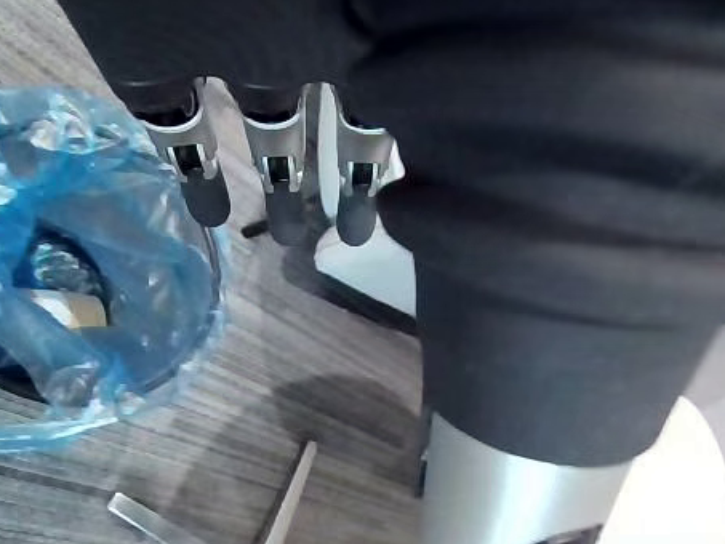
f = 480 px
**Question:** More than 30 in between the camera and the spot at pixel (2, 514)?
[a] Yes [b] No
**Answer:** [b]

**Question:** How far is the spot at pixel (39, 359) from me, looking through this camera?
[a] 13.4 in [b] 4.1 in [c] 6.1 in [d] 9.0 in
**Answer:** [a]

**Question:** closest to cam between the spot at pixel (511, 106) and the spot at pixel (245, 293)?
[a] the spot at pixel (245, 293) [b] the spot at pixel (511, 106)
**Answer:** [b]

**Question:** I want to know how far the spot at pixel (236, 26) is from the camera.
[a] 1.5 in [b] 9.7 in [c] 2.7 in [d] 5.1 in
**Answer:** [c]

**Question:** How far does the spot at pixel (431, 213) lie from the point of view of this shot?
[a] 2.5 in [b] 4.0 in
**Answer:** [a]

